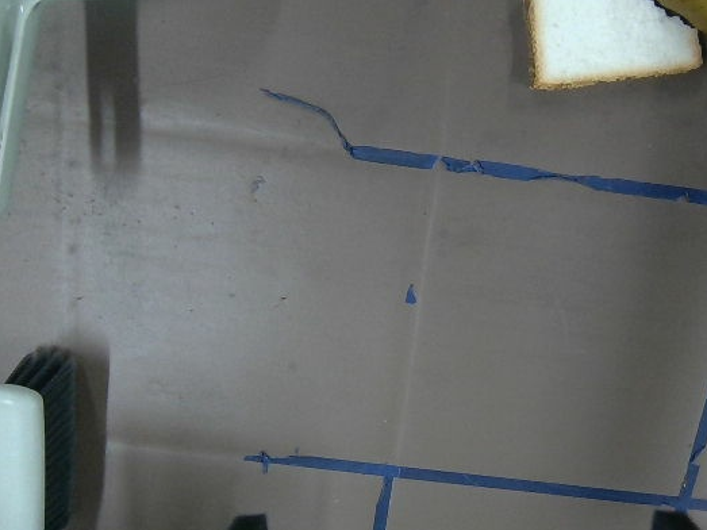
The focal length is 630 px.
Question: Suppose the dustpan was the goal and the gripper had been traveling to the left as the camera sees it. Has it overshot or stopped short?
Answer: Stopped short.

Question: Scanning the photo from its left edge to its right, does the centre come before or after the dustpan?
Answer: After.

